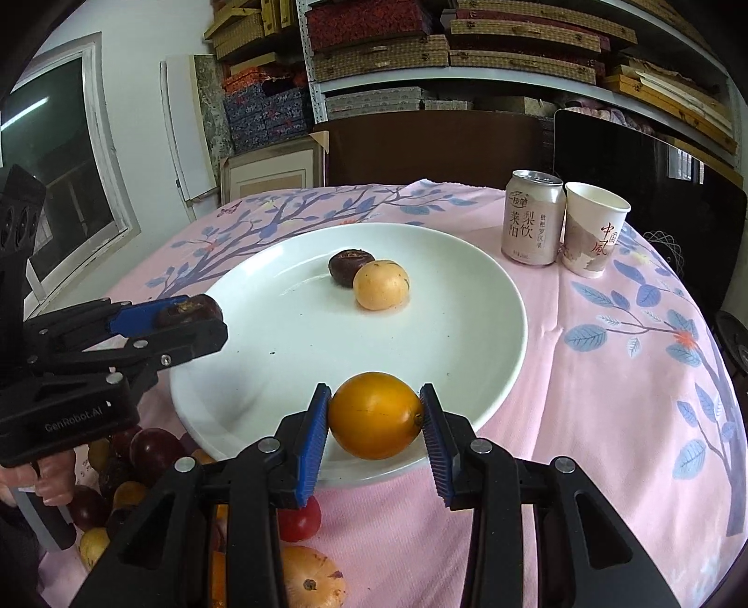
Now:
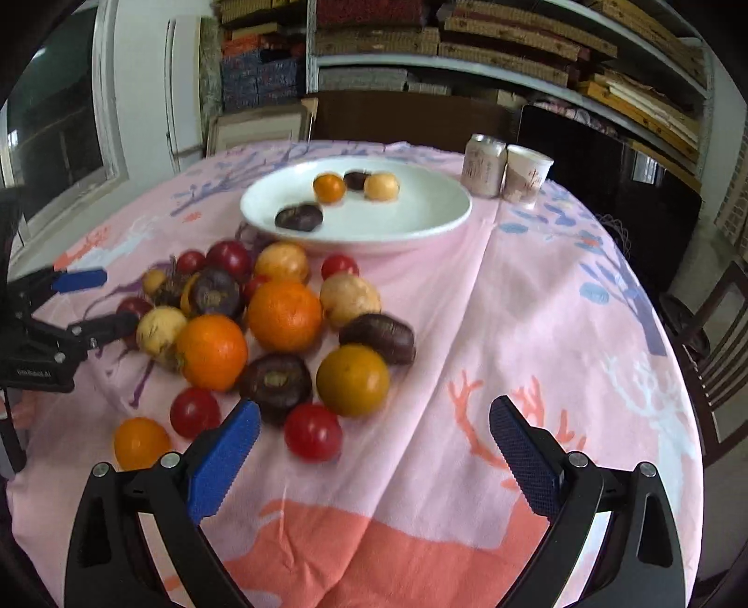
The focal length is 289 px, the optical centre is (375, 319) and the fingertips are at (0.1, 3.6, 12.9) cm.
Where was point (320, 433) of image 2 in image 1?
out of view
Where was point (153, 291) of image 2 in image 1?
[100, 469]
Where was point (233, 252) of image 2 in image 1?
[158, 449]
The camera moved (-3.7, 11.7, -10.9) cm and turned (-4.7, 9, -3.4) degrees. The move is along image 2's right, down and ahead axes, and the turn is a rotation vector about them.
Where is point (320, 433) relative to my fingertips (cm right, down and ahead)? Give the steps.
Match in image 1: out of view, so can't triangulate
Depth ≈ 12.0 cm
Right of the camera ≈ -2.5 cm
Down from the camera ≈ 5.1 cm
Offset = (right, down, depth) - fingertips = (-2.5, 5.1, 12.0) - (0.1, 3.6, 12.9) = (-2.6, 1.5, -0.9) cm
Between the fingers? maybe
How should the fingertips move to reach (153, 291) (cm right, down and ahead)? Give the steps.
Match in image 1: (100, 469)
Lens distortion: too large to triangulate
Depth ≈ 19.7 cm
Right of the camera ≈ -19.5 cm
Down from the camera ≈ -2.5 cm
Offset = (right, down, depth) - fingertips = (-19.5, -2.5, 19.7) - (0.1, 3.6, 12.9) = (-19.6, -6.1, 6.8) cm
Between the fingers? no
